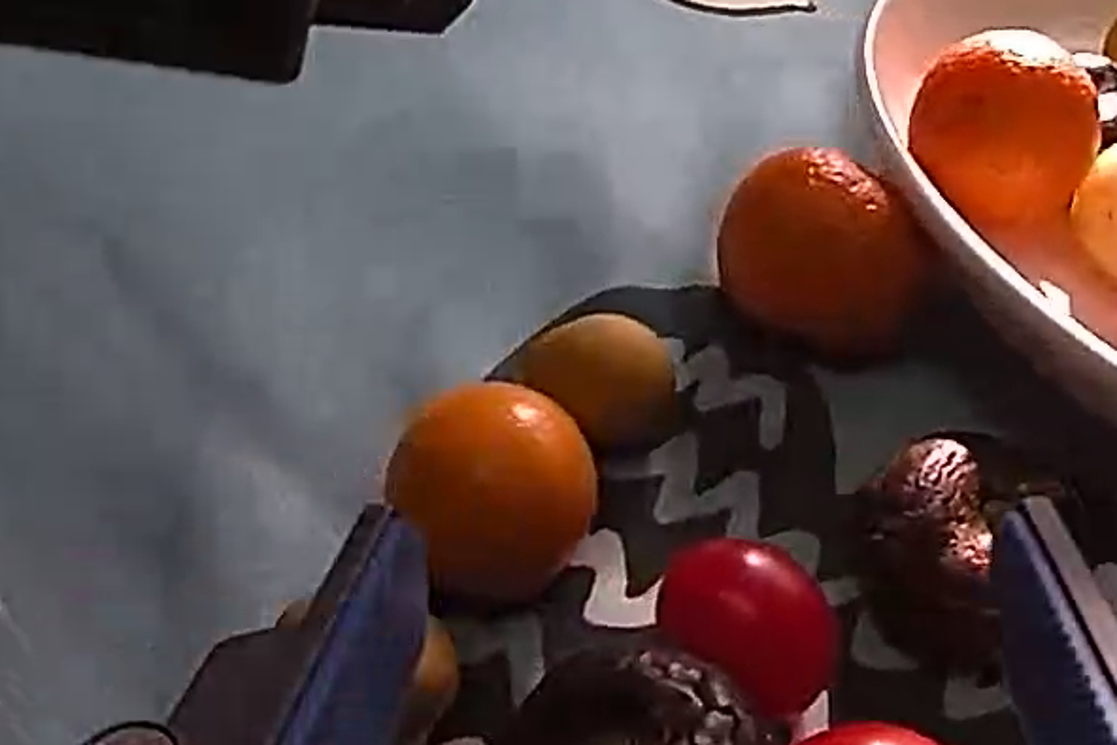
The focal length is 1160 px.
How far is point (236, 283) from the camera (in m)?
0.242
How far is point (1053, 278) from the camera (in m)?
0.258
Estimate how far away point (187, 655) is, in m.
0.170
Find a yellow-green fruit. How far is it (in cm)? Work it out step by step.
Location: (597, 366)
Edges: (554, 327), (667, 427)
Apparent size = √((667 − 554)² + (427 − 327)²) = 151 px
True size ≈ 2.8 cm
Distance = focal length × true size / apparent size = 1160 × 2.8 / 151 = 21.5 cm
